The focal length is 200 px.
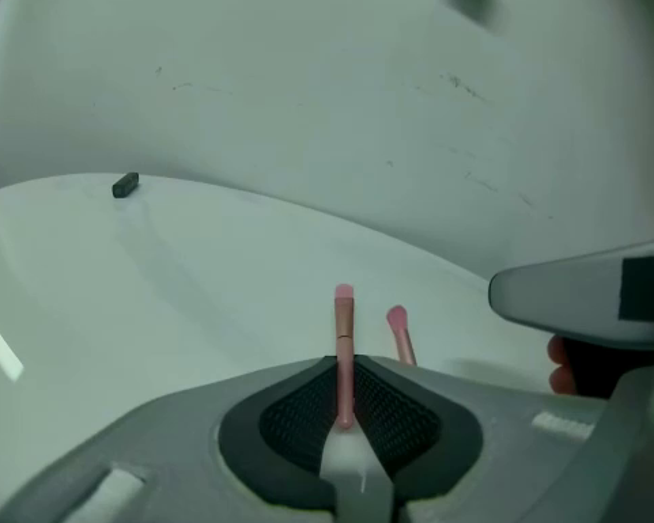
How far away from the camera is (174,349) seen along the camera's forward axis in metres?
0.110

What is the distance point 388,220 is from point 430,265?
12.4 centimetres

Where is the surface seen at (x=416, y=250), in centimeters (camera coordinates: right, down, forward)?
(16.8, -2.0, 36.2)

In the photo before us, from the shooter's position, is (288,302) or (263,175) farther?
(263,175)

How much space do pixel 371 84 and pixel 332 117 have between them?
89mm

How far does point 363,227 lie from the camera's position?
382mm

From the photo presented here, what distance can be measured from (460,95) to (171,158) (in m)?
0.572

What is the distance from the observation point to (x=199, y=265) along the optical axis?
0.583 ft

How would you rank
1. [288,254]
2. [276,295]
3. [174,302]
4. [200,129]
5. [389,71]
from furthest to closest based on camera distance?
[200,129] > [389,71] > [288,254] > [276,295] > [174,302]

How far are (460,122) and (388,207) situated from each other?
0.213 meters

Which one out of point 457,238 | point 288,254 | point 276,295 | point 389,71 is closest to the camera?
point 276,295

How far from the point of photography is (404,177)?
345 millimetres

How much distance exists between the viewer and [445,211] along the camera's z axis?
367 mm

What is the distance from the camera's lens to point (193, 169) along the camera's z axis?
0.362 meters

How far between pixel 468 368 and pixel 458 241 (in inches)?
12.87

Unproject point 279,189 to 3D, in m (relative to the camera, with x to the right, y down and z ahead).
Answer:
(-0.091, -0.135, 0.375)

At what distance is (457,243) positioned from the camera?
1.307 feet

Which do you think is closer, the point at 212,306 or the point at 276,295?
the point at 212,306

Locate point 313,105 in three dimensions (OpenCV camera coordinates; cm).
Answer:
(-2.9, -26.6, 30.0)

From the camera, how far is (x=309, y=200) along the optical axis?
0.381 meters

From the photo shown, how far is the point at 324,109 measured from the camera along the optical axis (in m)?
0.302

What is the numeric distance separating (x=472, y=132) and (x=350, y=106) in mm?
234

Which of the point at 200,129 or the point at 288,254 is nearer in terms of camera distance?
the point at 288,254
